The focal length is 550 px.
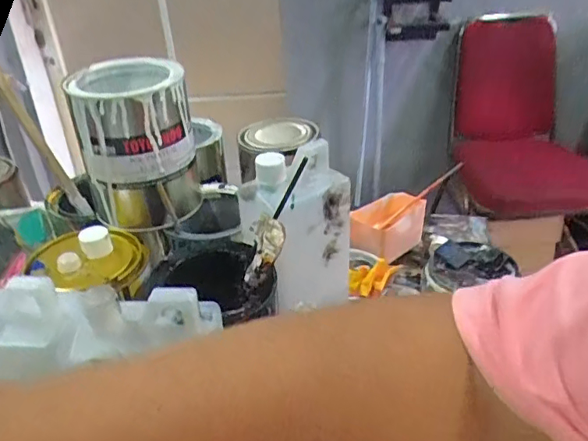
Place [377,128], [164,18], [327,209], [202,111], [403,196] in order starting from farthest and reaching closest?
[377,128] > [164,18] > [202,111] > [403,196] > [327,209]

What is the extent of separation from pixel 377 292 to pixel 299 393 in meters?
0.419

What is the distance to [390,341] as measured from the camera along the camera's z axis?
0.816 feet

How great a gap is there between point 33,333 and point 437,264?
1.493 ft

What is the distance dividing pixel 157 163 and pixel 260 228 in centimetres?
12.4

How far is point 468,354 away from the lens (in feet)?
0.840

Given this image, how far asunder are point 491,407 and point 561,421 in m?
0.031

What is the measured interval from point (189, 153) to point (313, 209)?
135 millimetres

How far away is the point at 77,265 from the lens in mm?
484

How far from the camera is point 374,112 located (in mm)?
2431

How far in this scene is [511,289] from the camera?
10.64 inches

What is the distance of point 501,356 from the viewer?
0.820 ft

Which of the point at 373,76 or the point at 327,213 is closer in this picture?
the point at 327,213

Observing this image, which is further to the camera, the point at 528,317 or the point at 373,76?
the point at 373,76

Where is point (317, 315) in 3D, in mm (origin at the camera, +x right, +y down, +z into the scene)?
(10, 43, 248)

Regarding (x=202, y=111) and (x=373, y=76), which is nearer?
(x=202, y=111)

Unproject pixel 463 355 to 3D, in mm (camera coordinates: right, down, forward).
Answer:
(79, 63, 255)

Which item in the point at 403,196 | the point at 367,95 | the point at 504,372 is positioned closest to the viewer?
the point at 504,372

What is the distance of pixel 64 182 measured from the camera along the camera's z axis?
24.33 inches

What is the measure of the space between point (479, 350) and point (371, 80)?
1.815 meters

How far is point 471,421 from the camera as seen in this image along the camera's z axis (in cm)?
25.3

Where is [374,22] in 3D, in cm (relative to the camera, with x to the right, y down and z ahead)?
(22.7, -55.7, 153.5)

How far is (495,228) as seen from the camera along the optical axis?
1790 mm
